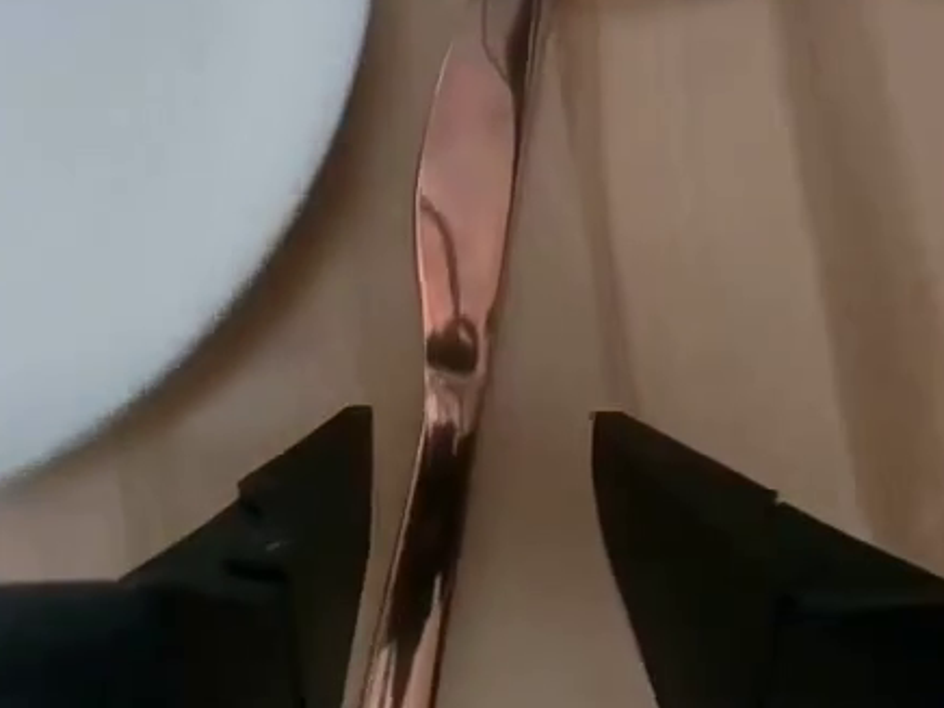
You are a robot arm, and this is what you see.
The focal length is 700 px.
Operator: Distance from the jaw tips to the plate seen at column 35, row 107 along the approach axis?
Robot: About 34 millimetres, forward only.
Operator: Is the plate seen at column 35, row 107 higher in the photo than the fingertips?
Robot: Yes.
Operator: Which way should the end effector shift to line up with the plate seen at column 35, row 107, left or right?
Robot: For the plate seen at column 35, row 107, it's left.
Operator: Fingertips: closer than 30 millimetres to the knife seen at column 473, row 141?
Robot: No.
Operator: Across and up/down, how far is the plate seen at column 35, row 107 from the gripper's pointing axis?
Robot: Move 80 millimetres to the left and 51 millimetres up.
